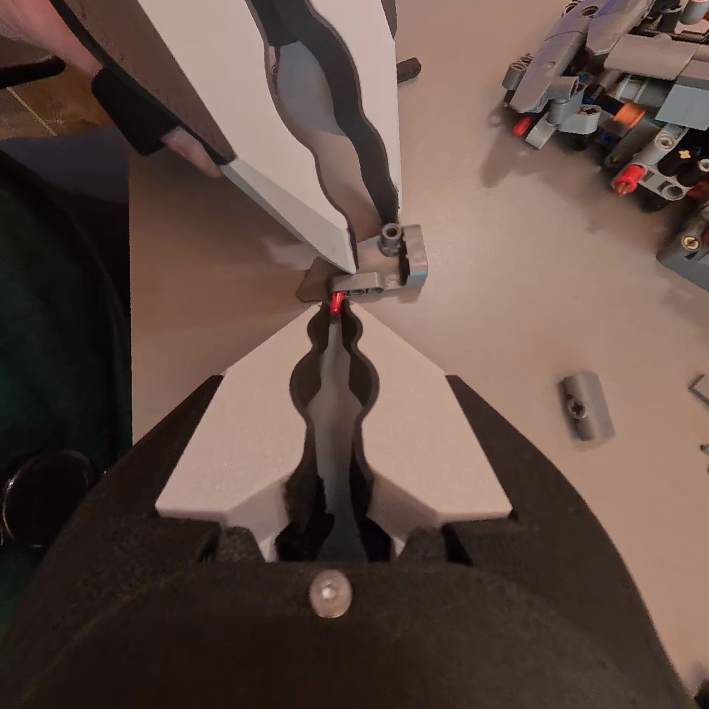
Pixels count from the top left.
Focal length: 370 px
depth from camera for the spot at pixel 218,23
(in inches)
I'd estimate 3.5 in.
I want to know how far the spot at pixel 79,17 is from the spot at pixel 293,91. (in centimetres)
Looks like 8.8 cm.
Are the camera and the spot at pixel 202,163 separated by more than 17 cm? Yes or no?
no
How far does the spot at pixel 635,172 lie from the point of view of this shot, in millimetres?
Around 147 mm.
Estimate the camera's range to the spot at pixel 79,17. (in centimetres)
The depth is 7.4 cm.
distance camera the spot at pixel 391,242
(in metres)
Somewhere near 0.151 m.
